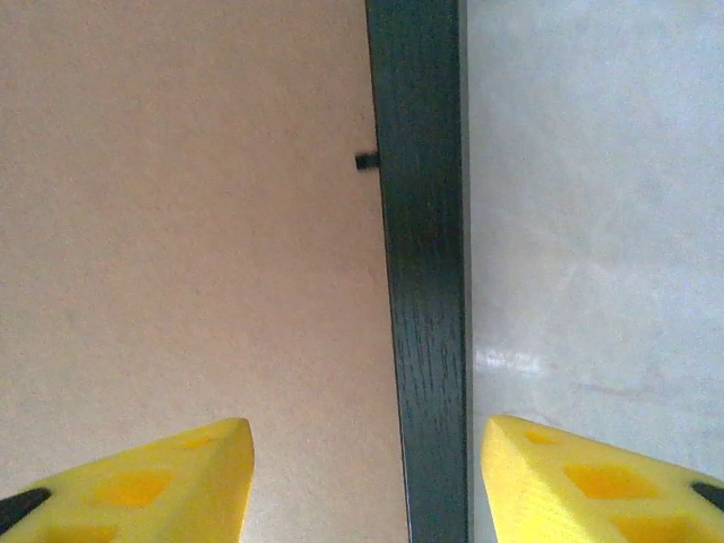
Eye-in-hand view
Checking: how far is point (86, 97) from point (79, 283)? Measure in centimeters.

7.5 cm

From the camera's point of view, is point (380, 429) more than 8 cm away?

yes

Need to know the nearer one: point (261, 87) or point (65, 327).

point (261, 87)

